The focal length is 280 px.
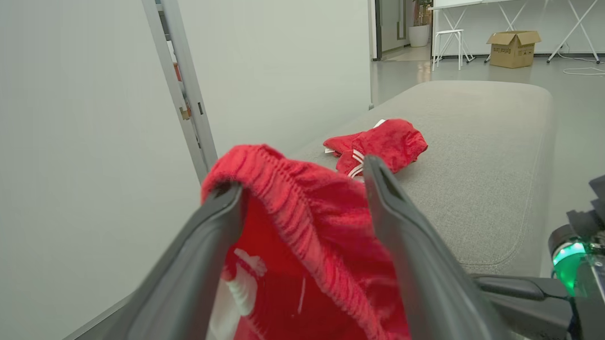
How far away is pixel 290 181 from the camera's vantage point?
10.0cm

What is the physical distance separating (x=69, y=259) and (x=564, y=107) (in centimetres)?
238.5

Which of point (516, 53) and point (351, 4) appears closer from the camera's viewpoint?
point (351, 4)

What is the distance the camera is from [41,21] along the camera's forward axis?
47.7cm

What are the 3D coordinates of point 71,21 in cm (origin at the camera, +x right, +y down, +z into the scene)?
(-46.9, -30.0, 51.1)

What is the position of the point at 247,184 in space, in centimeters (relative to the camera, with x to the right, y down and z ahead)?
(-1.7, 0.5, 8.8)

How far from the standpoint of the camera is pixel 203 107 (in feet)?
2.540

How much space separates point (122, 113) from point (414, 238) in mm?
729

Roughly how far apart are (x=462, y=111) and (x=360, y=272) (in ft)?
2.720

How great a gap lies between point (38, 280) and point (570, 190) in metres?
1.555

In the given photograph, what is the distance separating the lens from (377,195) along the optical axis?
3.39 inches

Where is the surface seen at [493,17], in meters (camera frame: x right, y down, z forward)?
(1.972, -1.569, 2.673)

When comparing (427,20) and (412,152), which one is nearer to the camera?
(412,152)

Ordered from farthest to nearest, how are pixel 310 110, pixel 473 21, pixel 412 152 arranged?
1. pixel 473 21
2. pixel 310 110
3. pixel 412 152

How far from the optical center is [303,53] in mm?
1013

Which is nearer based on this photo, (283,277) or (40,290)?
(283,277)

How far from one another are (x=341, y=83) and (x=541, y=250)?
97.7cm

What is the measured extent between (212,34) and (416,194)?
2.185ft

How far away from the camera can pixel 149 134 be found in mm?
683

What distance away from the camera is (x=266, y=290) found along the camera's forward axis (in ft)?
0.392

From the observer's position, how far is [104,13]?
1.807ft

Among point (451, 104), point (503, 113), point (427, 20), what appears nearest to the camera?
point (503, 113)

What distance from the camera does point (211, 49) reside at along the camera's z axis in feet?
2.458
